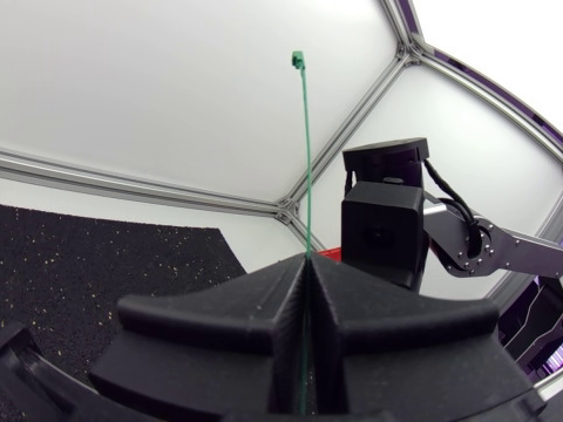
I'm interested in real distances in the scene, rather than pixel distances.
Straight-line distance, pixel x=337, y=35 to pixel x=319, y=247: six hundred fifty-seven millimetres.
Straight-line distance, pixel x=228, y=115 to pixel x=465, y=378: six hundred thirty-one millimetres.
Straight-line distance, pixel x=533, y=206 to pixel x=332, y=175: six hundred seventy-nine millimetres.
Along the camera's viewing axis, pixel x=131, y=239 is four hundred twenty-four millimetres out.
Ranking pixel x=337, y=35 and pixel x=332, y=175 by depth, the farther comes out as pixel x=332, y=175.
The distance from the camera to pixel x=319, y=247 is eight hundred eighty-two millimetres.
Measured from the camera, pixel x=228, y=115 is five hundred eighty-six millimetres away.
